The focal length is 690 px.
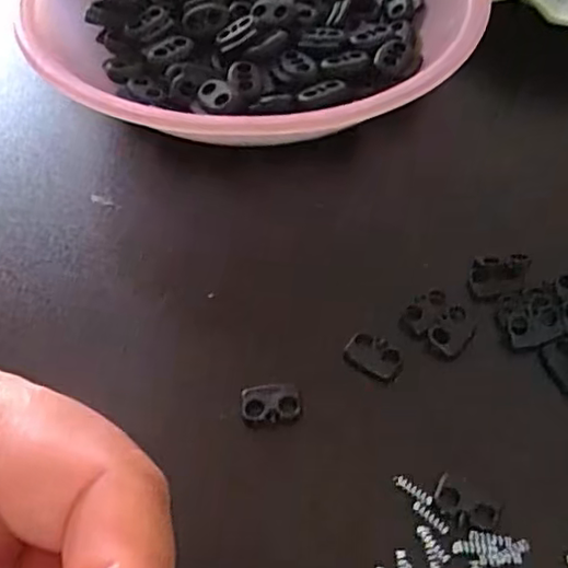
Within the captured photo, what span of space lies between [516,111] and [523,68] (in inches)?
0.77

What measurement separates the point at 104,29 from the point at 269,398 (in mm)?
197

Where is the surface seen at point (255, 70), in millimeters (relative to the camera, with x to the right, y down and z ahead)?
(-11, -89, 287)

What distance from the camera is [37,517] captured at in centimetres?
11.9

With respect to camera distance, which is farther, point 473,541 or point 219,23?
point 219,23

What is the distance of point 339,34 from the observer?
0.980 feet

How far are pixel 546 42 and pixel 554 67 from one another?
0.037 ft

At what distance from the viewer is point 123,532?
113 mm

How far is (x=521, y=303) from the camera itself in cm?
22.5

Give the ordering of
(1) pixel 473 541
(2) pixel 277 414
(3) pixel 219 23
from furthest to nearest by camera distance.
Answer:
1. (3) pixel 219 23
2. (2) pixel 277 414
3. (1) pixel 473 541

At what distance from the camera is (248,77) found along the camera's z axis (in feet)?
0.940

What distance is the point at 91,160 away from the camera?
3.454ft

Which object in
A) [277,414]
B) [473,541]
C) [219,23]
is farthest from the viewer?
[219,23]

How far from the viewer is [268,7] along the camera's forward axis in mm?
303

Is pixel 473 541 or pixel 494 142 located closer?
pixel 473 541

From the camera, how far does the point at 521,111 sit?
30.9 cm

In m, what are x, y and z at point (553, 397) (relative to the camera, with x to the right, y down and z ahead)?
(0.083, 0.035, 0.208)

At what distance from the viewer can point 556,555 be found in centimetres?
17.9

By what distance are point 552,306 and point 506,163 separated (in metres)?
0.127

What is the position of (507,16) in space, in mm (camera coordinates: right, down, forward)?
(97, -115, 292)
